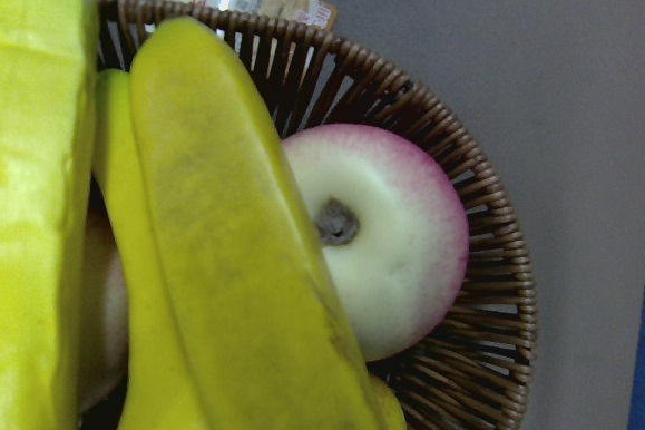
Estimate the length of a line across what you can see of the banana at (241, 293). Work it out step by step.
Physical span ≈ 3.7 cm
Endpoints: (175, 318), (324, 262)
Span in pixels = √((324 - 175)² + (318 - 262)²) = 159 px
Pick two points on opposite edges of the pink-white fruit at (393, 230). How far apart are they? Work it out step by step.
Physical span ≈ 6.7 cm
Endpoints: (354, 124), (430, 330)
Span in pixels = √((430 - 354)² + (330 - 124)²) = 220 px
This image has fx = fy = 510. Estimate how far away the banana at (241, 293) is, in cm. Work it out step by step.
Depth = focal length × physical span / span in pixels = 510 × 3.7 / 159 = 11.9 cm
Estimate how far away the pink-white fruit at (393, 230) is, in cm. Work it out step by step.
Depth = focal length × physical span / span in pixels = 510 × 6.7 / 220 = 15.5 cm
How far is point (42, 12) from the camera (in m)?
0.130
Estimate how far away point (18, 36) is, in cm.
12.6
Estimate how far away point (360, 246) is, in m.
0.146
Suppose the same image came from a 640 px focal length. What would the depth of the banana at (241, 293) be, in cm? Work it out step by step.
Depth = focal length × physical span / span in pixels = 640 × 3.7 / 159 = 14.9 cm
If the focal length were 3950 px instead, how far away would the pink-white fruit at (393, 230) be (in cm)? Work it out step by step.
Depth = focal length × physical span / span in pixels = 3950 × 6.7 / 220 = 120.3 cm
